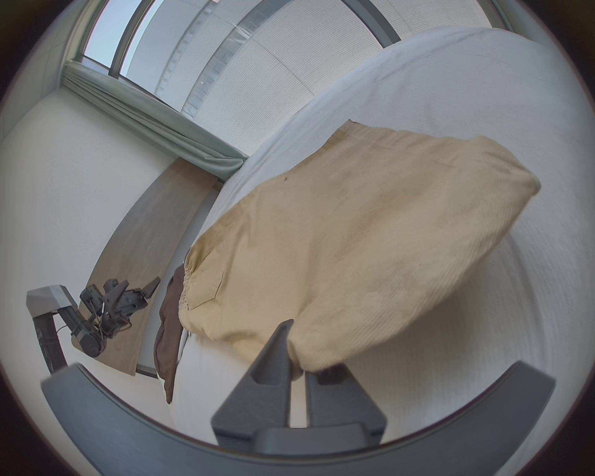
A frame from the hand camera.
Nearer to camera: the spot at (301, 138), or the spot at (215, 149)?
(A) the spot at (301, 138)
(B) the spot at (215, 149)
A

what depth is the spot at (161, 250) at
(A) 151.6 cm
(B) 78.7 cm
B

Please tell me the depth of the spot at (182, 230) as seen from the camera.
(A) 11.6 cm
(B) 23.1 cm
(C) 46.1 cm
(D) 92.0 cm
D

Which of these is closer to the viewer: the spot at (237, 184) or the spot at (169, 297)?
(A) the spot at (169, 297)
(B) the spot at (237, 184)
A

Any idea how far the spot at (309, 104) is from the spot at (169, 297)?
(A) 102.3 cm
(B) 58.8 cm
(C) 33.8 cm
(D) 19.4 cm
A

Please tell me the depth of the spot at (309, 104) as seen from the camera.
(A) 67.0 cm
(B) 111.4 cm
A

